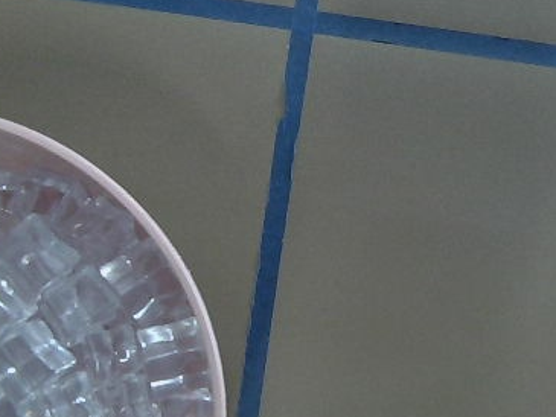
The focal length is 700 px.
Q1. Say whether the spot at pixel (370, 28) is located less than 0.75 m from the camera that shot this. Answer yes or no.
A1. yes

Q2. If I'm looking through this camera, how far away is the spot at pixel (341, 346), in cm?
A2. 31.6

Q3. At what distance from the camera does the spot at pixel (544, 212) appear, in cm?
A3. 31.0

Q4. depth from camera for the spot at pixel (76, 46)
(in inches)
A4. 13.0

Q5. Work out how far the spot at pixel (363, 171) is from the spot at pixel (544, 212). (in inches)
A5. 3.3

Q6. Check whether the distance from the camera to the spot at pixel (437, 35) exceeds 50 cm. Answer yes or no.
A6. no

